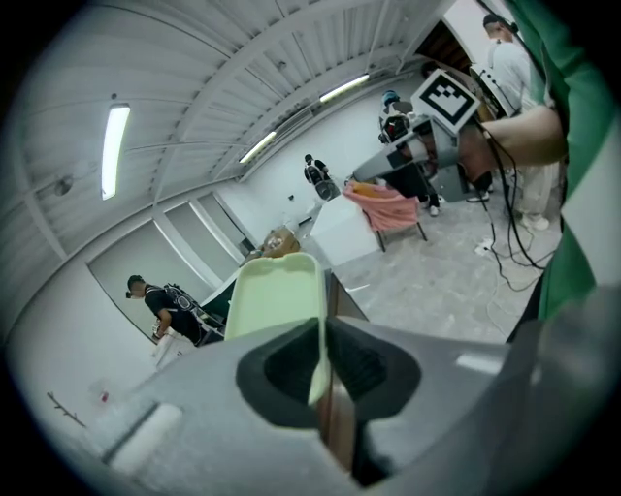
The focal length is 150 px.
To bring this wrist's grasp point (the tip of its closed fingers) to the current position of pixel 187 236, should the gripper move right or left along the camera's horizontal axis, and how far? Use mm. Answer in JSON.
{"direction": "left", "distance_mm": 2835}

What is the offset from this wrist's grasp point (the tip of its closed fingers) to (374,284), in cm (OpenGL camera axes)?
(56.8, -35.7, -131.8)

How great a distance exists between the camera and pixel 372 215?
5.128 feet

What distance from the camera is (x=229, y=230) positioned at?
372.1 centimetres

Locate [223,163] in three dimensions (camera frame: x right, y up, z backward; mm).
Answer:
(-2345, 2031, -3015)

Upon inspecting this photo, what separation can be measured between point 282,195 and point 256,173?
122.0 centimetres

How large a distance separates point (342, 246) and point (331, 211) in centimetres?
71.9

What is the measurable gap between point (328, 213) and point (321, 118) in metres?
3.414

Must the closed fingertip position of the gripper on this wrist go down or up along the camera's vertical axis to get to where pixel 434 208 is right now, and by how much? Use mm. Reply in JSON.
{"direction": "up", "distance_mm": 546}

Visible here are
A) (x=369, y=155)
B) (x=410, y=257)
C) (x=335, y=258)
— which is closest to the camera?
(x=410, y=257)

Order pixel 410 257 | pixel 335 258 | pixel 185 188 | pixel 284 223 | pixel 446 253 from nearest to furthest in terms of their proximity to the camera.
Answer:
pixel 446 253 < pixel 410 257 < pixel 335 258 < pixel 185 188 < pixel 284 223

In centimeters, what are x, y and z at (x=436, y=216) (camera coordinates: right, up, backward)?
(154.9, 36.8, -160.7)

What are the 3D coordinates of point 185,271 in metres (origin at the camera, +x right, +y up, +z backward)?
(-2.631, -0.544, -2.323)

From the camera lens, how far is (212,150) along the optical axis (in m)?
2.367

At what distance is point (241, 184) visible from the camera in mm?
4543

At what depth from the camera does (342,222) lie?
173.5 cm

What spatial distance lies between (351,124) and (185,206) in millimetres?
4895

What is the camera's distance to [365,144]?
371.0 centimetres

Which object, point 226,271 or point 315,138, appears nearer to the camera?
point 226,271

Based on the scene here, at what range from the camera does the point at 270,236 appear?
3.206 m

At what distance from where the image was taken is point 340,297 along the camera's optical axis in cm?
67.6

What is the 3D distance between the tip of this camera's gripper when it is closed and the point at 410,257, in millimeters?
1626

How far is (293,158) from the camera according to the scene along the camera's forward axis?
423.3cm

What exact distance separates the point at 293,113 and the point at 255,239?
12.074ft

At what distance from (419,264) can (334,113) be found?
4580 millimetres

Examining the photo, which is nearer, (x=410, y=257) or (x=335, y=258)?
(x=410, y=257)

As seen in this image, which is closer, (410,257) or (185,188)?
(410,257)
